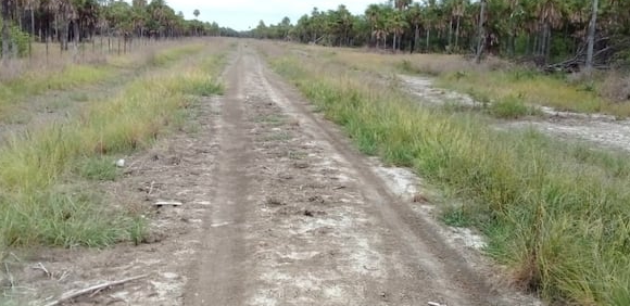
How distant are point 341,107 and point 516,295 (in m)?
11.5

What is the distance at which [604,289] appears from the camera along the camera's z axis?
179 inches

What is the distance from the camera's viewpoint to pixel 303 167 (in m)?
9.77

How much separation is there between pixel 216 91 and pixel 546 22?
3742cm

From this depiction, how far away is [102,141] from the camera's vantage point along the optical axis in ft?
33.8

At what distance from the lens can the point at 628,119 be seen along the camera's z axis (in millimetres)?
22382

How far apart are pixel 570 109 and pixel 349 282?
880 inches

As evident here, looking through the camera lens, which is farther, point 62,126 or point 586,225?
point 62,126

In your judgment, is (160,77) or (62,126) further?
(160,77)

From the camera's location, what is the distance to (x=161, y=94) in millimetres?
18108

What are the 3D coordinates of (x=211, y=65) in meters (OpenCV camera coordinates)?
(-6.74, -5.69, 38.92)

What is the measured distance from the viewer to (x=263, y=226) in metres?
6.61

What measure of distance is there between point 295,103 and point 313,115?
3.08 m

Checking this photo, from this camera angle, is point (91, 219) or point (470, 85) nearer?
point (91, 219)

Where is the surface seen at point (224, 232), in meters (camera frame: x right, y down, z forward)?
(-0.98, 0.86, 6.37)

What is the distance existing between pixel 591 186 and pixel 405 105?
29.4ft

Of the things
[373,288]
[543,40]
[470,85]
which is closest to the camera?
[373,288]

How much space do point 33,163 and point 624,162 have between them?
10.6m

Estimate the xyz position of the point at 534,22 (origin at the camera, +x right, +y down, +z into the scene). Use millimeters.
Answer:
(21086, -12544, 55853)

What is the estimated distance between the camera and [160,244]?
5.99 meters

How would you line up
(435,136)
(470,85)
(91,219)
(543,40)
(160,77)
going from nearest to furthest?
(91,219)
(435,136)
(160,77)
(470,85)
(543,40)

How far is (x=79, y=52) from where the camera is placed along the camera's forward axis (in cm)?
4309

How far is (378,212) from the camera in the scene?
7.35m
